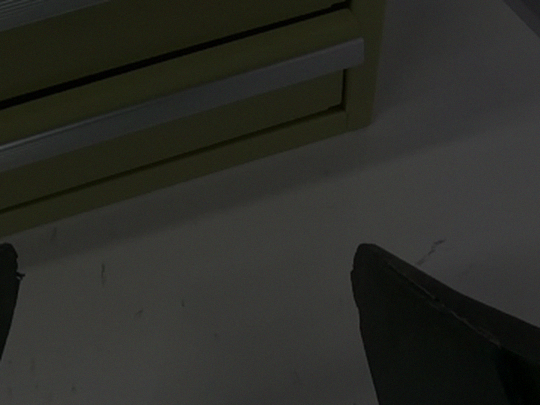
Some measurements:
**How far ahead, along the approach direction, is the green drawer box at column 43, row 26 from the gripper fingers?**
101mm

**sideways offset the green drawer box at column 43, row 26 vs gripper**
left by 54mm

